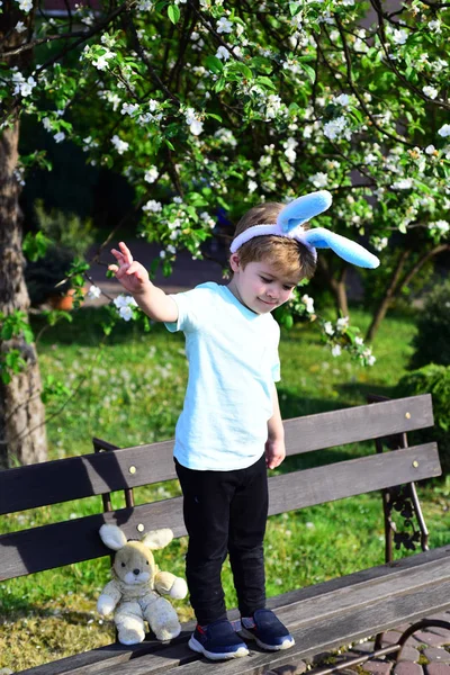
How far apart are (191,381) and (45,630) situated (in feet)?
5.99

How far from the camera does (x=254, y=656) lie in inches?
107

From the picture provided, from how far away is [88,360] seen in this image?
8672 millimetres

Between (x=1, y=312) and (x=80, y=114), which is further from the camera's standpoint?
(x=80, y=114)

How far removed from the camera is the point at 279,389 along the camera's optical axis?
805 cm

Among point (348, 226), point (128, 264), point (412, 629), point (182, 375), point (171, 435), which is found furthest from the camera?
point (182, 375)

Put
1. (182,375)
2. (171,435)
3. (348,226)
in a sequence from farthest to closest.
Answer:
(182,375)
(171,435)
(348,226)

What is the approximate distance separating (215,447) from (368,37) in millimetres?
2326

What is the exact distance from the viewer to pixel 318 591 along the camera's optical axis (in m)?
3.23

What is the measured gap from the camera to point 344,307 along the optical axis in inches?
389

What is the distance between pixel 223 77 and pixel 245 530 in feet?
4.92

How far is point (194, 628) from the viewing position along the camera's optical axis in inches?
116

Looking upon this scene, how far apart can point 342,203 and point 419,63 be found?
3.65ft

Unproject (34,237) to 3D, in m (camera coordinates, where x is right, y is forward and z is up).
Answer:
(-1.05, 5.04, 0.55)

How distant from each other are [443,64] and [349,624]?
2.31m

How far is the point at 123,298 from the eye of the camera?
374 centimetres

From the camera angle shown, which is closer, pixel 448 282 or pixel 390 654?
pixel 390 654

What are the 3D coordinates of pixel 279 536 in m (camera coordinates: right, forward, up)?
(0.30, 5.00, -1.08)

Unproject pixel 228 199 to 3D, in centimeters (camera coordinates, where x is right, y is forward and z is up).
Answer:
(2, 532, 80)

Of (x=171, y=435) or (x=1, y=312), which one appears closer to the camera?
(x=1, y=312)

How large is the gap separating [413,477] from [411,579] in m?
0.75

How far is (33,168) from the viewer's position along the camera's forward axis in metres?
4.92

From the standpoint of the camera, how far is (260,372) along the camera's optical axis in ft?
8.89
